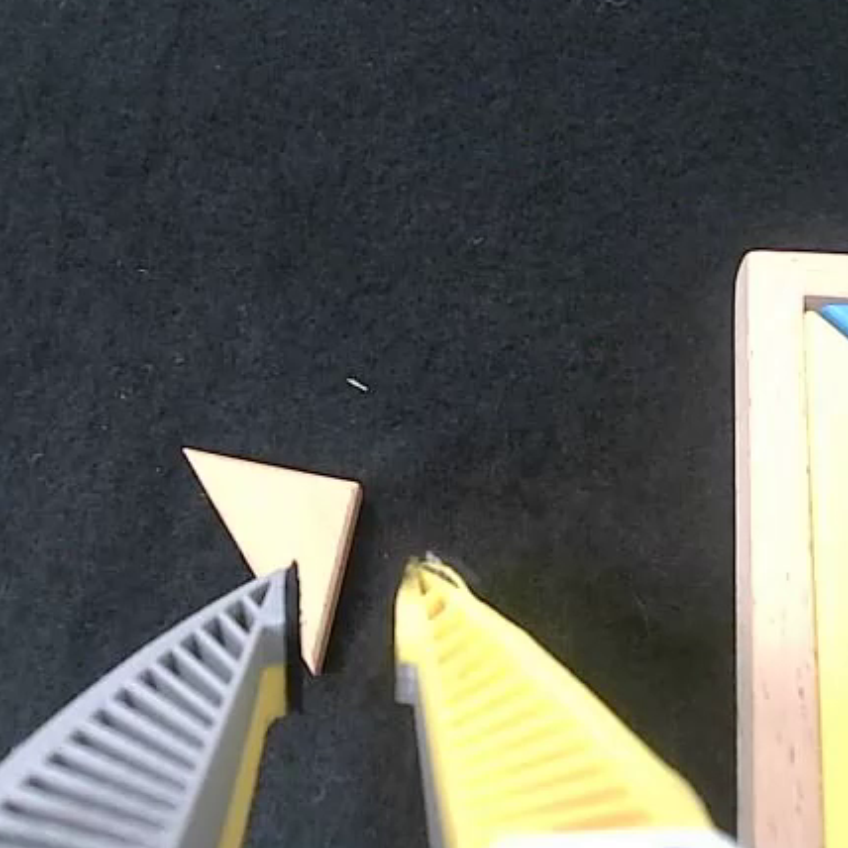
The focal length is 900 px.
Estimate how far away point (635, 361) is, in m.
0.171
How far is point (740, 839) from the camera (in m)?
0.140
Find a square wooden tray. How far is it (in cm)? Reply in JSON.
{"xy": [767, 563], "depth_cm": 15.1}
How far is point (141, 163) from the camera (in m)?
0.206
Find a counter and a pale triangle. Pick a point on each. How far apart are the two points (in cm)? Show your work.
Counter: pixel (28, 209), depth ≈ 20.6 cm
Pale triangle: pixel (288, 530), depth ≈ 16.2 cm
Difference across the image ≈ 9.2 cm
Depth difference = 20.6 - 16.2 = 4.4 cm
Total distance = √(difference across the image² + depth difference²) = √(9.2² + 4.4²) = 10.2 cm
